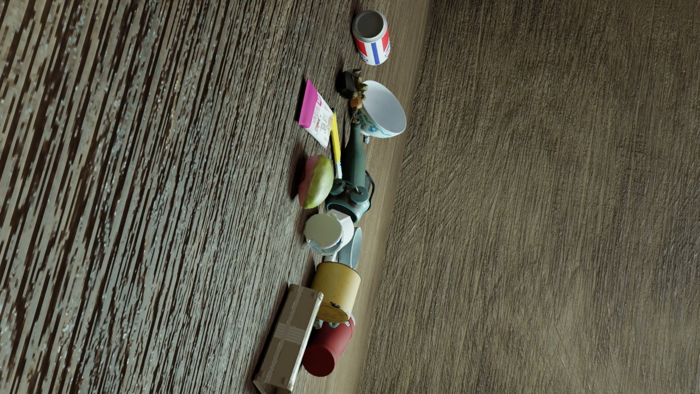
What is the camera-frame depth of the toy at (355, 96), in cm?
97.4
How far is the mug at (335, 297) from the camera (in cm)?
104.9
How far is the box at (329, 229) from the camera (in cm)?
93.9
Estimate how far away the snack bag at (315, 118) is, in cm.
82.8
